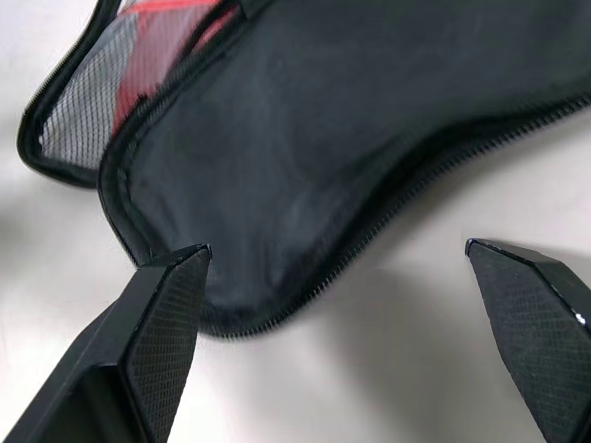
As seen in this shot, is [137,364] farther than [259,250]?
No

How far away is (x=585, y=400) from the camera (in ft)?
0.206

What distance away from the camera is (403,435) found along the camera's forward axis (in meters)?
0.098

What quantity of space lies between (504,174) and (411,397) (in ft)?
0.218

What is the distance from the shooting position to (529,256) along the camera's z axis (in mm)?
82

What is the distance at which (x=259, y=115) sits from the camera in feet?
0.501

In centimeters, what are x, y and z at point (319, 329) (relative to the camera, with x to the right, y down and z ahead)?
(0.7, 3.2, 11.7)

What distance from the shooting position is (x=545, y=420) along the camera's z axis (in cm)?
7.2

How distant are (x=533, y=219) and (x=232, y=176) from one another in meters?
0.100

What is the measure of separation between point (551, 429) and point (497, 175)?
66 millimetres

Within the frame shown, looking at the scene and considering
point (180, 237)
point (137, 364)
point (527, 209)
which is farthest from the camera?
point (180, 237)

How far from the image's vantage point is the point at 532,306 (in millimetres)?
76

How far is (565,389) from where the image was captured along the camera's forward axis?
6.7 centimetres

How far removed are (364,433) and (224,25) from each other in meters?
0.190

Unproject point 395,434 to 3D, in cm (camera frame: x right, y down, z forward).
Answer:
(2.5, 5.4, 9.9)

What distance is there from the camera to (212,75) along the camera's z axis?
0.192m

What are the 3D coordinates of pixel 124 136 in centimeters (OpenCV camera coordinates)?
(-8.6, -4.3, 19.7)

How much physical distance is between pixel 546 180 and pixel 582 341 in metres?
0.058

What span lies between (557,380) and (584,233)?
49 millimetres

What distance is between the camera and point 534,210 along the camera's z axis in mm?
106

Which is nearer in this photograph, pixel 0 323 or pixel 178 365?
pixel 178 365

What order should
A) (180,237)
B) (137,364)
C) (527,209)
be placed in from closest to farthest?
1. (137,364)
2. (527,209)
3. (180,237)

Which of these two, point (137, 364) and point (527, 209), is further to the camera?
point (527, 209)
